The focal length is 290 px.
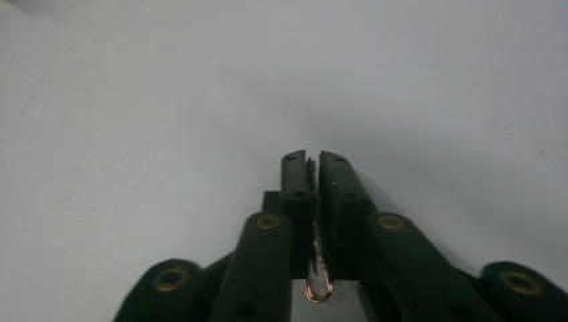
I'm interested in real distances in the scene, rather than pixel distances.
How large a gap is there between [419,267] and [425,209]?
0.061 metres

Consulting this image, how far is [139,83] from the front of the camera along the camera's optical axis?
0.488 feet

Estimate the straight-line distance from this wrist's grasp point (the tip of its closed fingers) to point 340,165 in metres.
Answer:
0.026

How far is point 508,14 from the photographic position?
0.491 feet

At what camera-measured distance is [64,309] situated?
0.106 meters

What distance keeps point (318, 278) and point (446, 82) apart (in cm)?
10.9

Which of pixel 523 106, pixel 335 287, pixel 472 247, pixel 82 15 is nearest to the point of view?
pixel 335 287

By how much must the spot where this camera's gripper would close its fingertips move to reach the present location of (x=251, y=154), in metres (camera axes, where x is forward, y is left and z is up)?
(0.015, 0.023, 0.009)

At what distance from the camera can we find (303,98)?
137 mm

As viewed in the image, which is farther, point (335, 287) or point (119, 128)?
point (119, 128)

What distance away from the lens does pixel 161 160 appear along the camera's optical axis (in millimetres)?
129

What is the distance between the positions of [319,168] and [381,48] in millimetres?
86

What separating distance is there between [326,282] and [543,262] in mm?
80

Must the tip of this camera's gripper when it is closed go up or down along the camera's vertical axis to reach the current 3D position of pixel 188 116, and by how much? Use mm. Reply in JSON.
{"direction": "up", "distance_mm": 28}

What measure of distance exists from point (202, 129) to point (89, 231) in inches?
2.47

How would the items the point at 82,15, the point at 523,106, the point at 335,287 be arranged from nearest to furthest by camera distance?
1. the point at 335,287
2. the point at 523,106
3. the point at 82,15

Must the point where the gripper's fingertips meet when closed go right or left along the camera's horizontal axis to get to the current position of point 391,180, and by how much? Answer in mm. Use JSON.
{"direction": "right", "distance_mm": 35}

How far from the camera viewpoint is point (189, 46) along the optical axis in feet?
0.516

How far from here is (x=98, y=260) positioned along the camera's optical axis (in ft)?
0.369

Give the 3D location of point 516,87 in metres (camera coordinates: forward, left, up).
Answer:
(0.131, -0.105, 0.033)

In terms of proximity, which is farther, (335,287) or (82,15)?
(82,15)

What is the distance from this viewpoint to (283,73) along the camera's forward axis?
14.4 centimetres

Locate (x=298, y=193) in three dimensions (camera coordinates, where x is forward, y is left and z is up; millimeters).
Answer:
(79, -4, -9)

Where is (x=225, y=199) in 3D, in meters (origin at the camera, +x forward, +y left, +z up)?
(0.119, 0.024, -0.016)

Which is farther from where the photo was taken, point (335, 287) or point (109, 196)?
point (109, 196)

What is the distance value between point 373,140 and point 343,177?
0.165 ft

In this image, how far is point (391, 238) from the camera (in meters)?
0.065
